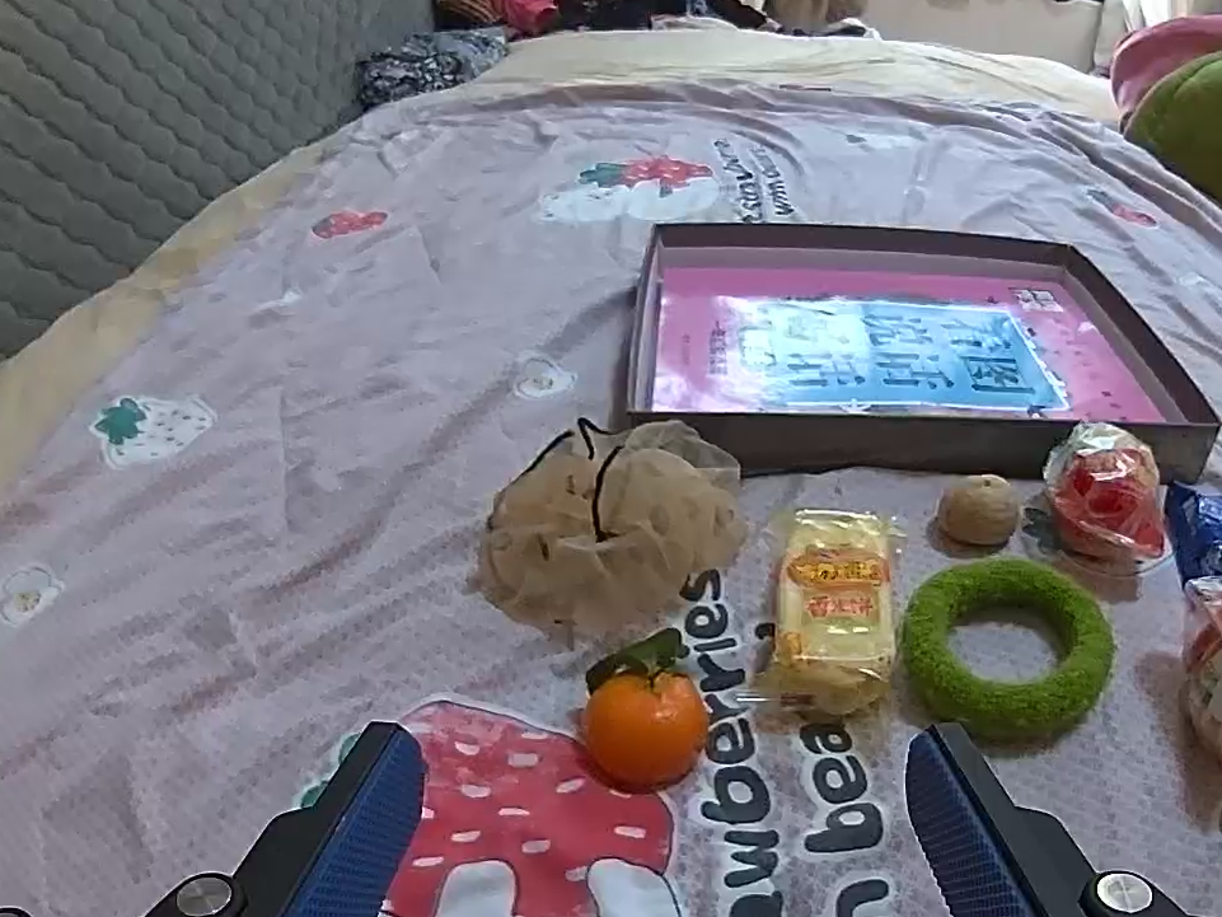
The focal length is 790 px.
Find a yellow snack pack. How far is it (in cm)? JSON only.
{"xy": [836, 611], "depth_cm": 25.5}
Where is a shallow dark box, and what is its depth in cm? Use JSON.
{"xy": [992, 443], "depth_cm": 33.5}
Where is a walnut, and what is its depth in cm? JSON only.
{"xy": [977, 509], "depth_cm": 29.2}
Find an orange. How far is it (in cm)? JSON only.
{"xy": [645, 724], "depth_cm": 22.7}
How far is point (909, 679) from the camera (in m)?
0.245
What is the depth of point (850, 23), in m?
2.102
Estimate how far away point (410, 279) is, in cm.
50.7
